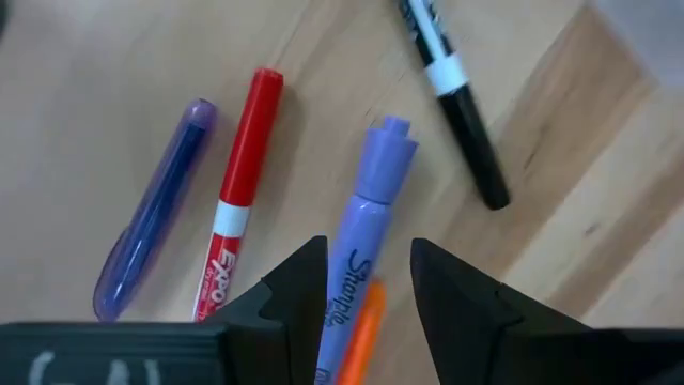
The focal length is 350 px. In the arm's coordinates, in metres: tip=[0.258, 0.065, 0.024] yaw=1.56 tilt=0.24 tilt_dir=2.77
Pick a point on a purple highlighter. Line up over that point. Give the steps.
Purple highlighter: pixel (373, 193)
Going straight down, the gripper lands at: (370, 246)
Error right in the picture: about 0.001 m
Error up in the picture: about 0.018 m
Picture right, in the arm's axes = (cos(yaw), sin(yaw)) = (cos(1.56), sin(1.56)) = (0.011, 1.000)
Picture up, in the arm's axes = (-sin(yaw), cos(yaw)) = (-1.000, 0.011)
Move = error right * picture right + error up * picture up = 0.001 * (0.011, 1.000) + 0.018 * (-1.000, 0.011) = (-0.018, 0.001) m
Goal = tip + move = (0.258, 0.065) + (-0.018, 0.001) = (0.240, 0.066) m
Length of the move = sqrt((-0.018)^2 + 0.001^2) = 0.018 m
Lined up before the move (within 0.02 m)? 0.018 < 0.02, so yes
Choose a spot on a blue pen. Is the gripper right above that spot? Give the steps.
Blue pen: pixel (155, 231)
Going straight down, the gripper lands at: (370, 246)
Error right in the picture: about -0.076 m
Error up in the picture: about 0.005 m
Picture right, in the arm's axes = (cos(yaw), sin(yaw)) = (cos(1.56), sin(1.56)) = (0.011, 1.000)
Picture up, in the arm's axes = (-sin(yaw), cos(yaw)) = (-1.000, 0.011)
Move = error right * picture right + error up * picture up = -0.076 * (0.011, 1.000) + 0.005 * (-1.000, 0.011) = (-0.006, -0.076) m
Goal = tip + move = (0.258, 0.065) + (-0.006, -0.076) = (0.252, -0.011) m
Length of the move = sqrt((-0.006)^2 + (-0.076)^2) = 0.076 m
Lined up (within 0.02 m)? 0.076 >= 0.02, so no
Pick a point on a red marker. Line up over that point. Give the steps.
Red marker: pixel (245, 160)
Going straight down, the gripper lands at: (370, 246)
Error right in the picture: about -0.042 m
Error up in the picture: about 0.030 m
Picture right, in the arm's axes = (cos(yaw), sin(yaw)) = (cos(1.56), sin(1.56)) = (0.011, 1.000)
Picture up, in the arm's axes = (-sin(yaw), cos(yaw)) = (-1.000, 0.011)
Move = error right * picture right + error up * picture up = -0.042 * (0.011, 1.000) + 0.030 * (-1.000, 0.011) = (-0.030, -0.042) m
Goal = tip + move = (0.258, 0.065) + (-0.030, -0.042) = (0.228, 0.023) m
Length of the move = sqrt((-0.030)^2 + (-0.042)^2) = 0.052 m
Lined up before the move (within 0.02 m)? 0.052 >= 0.02, so no
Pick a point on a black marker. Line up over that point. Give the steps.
Black marker: pixel (460, 107)
Going straight down, the gripper lands at: (370, 246)
Error right in the picture: about 0.030 m
Error up in the picture: about 0.047 m
Picture right, in the arm's axes = (cos(yaw), sin(yaw)) = (cos(1.56), sin(1.56)) = (0.011, 1.000)
Picture up, in the arm's axes = (-sin(yaw), cos(yaw)) = (-1.000, 0.011)
Move = error right * picture right + error up * picture up = 0.030 * (0.011, 1.000) + 0.047 * (-1.000, 0.011) = (-0.047, 0.031) m
Goal = tip + move = (0.258, 0.065) + (-0.047, 0.031) = (0.211, 0.096) m
Length of the move = sqrt((-0.047)^2 + 0.031^2) = 0.056 m
Lined up before the move (within 0.02 m)? 0.056 >= 0.02, so no
